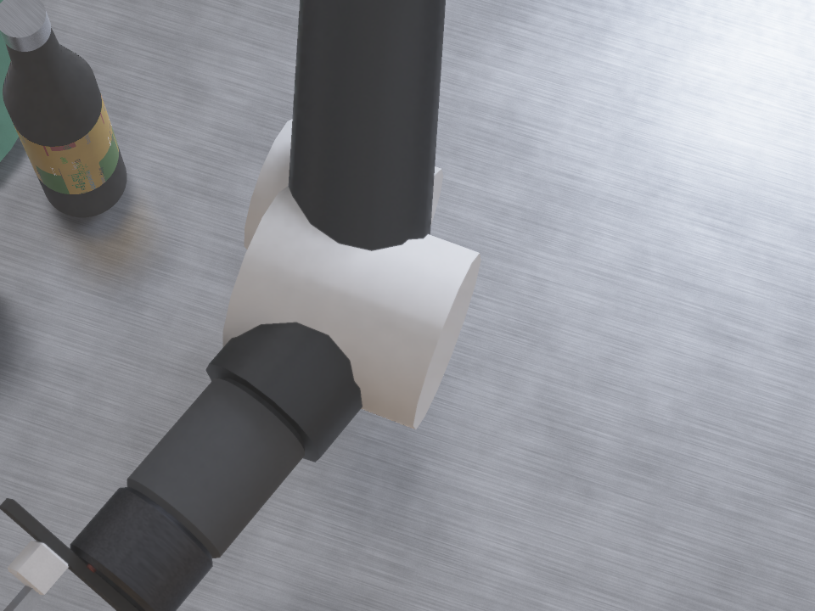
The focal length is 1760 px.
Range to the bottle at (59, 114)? The camera is 43.7 inches from the bottle at (59, 114).
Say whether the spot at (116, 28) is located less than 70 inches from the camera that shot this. Yes.
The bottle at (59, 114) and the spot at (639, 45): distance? Approximately 17.3 inches.
